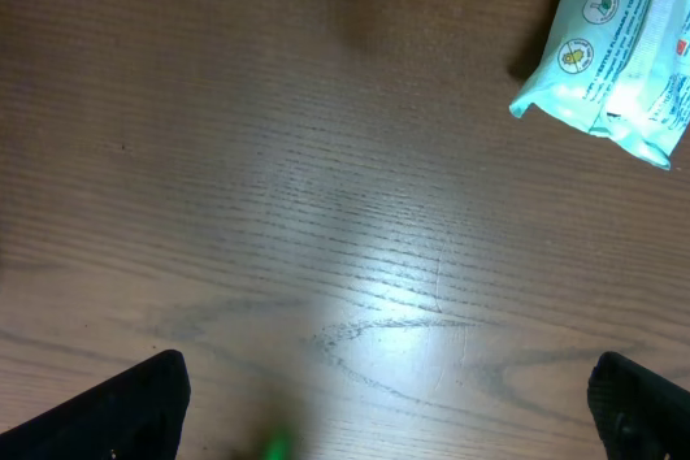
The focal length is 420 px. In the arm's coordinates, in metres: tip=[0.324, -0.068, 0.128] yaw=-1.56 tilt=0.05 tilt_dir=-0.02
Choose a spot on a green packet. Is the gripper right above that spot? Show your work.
Green packet: at (639, 44)
Where the gripper would land: (383, 183)
Offset right in the picture ≈ 0.099 m
Offset up in the picture ≈ 0.069 m
Picture right, in the arm's axes = (cos(yaw), sin(yaw)) = (cos(-1.56), sin(-1.56)) = (0.011, -1.000)
Picture up, in the arm's axes = (-sin(yaw), cos(yaw)) = (1.000, 0.011)
Move = offset right · picture right + offset up · picture up = 0.099 · (0.011, -1.000) + 0.069 · (1.000, 0.011) = (0.070, -0.098) m
New position = tip + move = (0.324, -0.068) + (0.070, -0.098) = (0.394, -0.166) m
Distance to move = √(0.070² + (-0.098)²) = 0.120 m
Lined up (within 0.02 m)? 0.120 ≥ 0.02, so no
